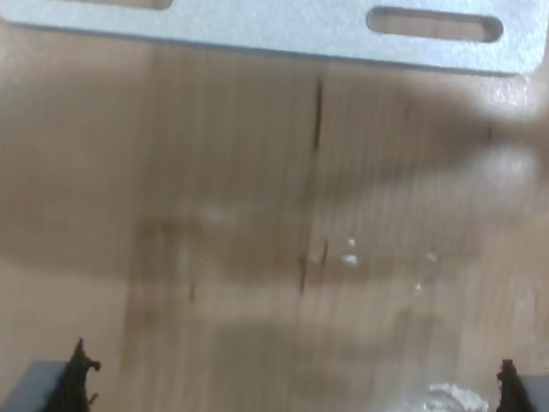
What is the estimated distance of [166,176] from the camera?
0.579 feet

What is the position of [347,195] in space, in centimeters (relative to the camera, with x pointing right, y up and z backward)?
(1.8, 0.2, -17.6)

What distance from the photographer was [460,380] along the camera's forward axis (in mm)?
181

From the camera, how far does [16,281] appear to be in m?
0.182

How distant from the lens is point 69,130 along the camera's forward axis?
0.576ft

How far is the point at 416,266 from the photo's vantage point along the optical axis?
0.178 meters

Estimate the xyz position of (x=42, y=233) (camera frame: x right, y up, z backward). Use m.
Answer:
(-0.056, -0.007, -0.179)

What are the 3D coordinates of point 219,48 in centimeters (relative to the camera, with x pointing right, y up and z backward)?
(-1.3, 3.7, -17.2)

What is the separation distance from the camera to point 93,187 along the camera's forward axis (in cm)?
17.7

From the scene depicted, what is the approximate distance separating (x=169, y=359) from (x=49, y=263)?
3.8cm

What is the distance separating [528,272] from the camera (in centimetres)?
17.7

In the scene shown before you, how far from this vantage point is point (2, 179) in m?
0.178

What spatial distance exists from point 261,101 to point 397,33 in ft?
0.117

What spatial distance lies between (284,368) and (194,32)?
0.277 ft

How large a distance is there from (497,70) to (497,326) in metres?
0.062

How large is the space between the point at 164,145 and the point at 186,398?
0.063 metres

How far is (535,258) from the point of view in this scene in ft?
0.579

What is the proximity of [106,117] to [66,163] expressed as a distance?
1.5 centimetres
